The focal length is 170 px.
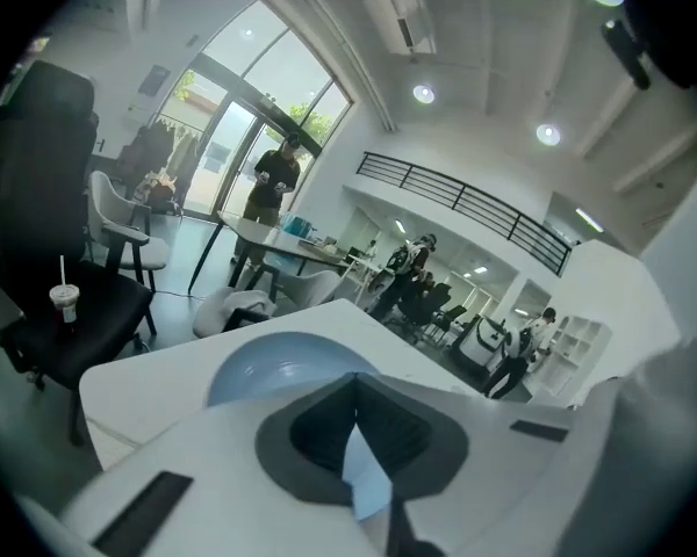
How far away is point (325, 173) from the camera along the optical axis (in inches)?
169.88

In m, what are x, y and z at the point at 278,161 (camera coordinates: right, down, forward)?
(-0.838, -1.406, 1.818)

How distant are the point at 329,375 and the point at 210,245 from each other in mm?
1414

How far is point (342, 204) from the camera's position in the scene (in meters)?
5.44

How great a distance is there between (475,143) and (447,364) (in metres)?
5.47

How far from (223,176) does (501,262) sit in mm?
6257

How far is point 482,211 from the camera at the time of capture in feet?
11.24

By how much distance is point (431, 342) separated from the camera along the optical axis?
3232mm

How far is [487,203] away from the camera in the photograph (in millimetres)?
3356

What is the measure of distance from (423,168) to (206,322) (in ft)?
17.47

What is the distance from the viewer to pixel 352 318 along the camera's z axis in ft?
1.84

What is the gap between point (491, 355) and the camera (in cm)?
251.0

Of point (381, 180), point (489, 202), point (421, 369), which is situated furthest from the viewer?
point (381, 180)

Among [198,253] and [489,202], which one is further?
[489,202]

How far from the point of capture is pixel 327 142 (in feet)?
13.10

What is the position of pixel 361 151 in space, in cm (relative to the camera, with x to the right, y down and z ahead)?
(39.3, -389.4, 471.6)

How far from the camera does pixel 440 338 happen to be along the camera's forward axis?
3626 mm

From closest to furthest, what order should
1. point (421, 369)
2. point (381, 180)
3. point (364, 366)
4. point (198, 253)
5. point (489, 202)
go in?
point (364, 366)
point (421, 369)
point (198, 253)
point (489, 202)
point (381, 180)

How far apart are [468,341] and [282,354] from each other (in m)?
3.63

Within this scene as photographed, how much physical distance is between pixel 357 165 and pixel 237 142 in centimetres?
346.2

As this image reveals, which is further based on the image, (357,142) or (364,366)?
(357,142)

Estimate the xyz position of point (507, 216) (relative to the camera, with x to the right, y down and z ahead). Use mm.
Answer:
(3682, -1507, 3146)

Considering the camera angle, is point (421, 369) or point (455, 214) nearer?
point (421, 369)
